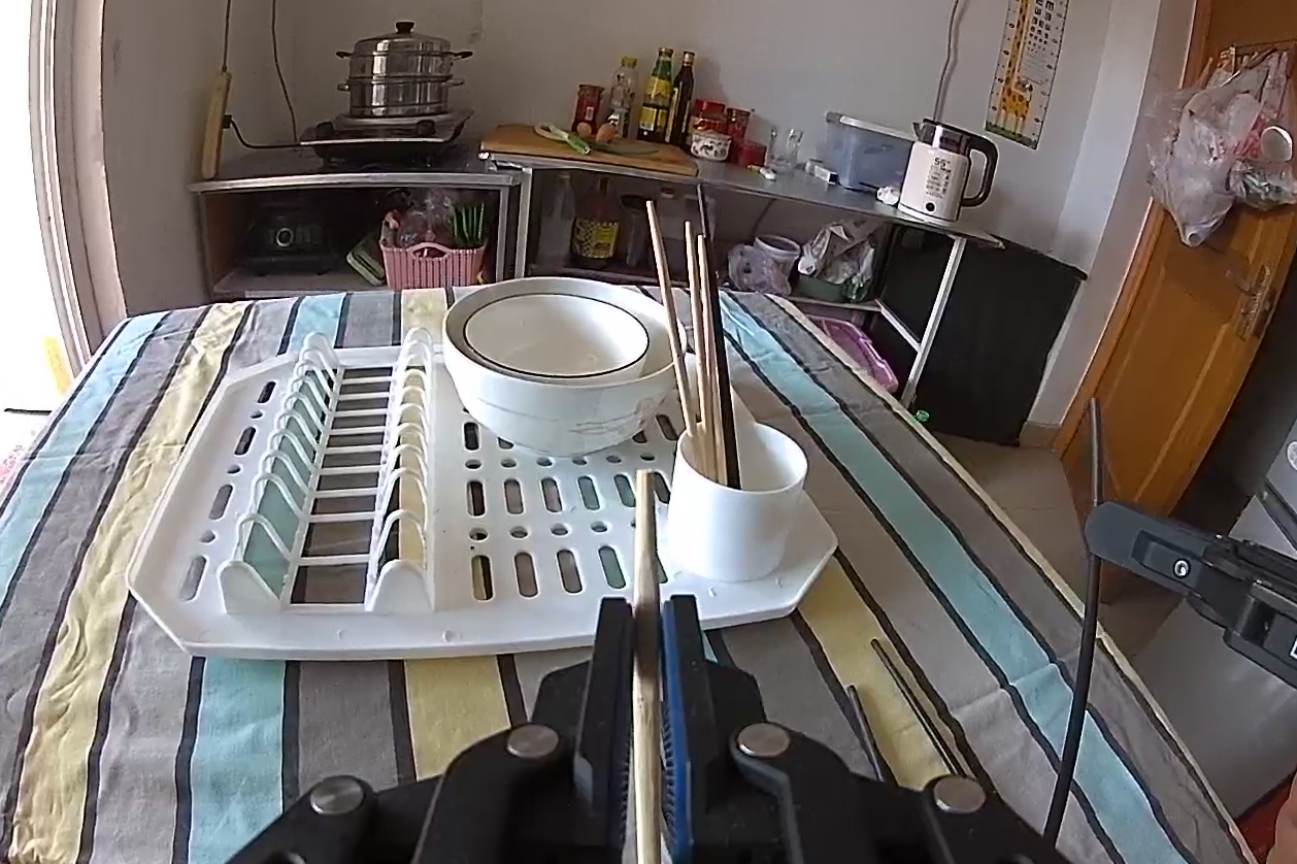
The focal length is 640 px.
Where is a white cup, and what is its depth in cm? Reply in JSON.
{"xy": [730, 535], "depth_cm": 30.7}
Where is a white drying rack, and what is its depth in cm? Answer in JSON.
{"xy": [334, 512], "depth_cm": 32.8}
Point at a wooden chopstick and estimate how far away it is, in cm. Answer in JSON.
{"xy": [690, 409], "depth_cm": 32.8}
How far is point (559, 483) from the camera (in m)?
0.380
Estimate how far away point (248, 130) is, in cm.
115.1
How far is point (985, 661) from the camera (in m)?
0.311
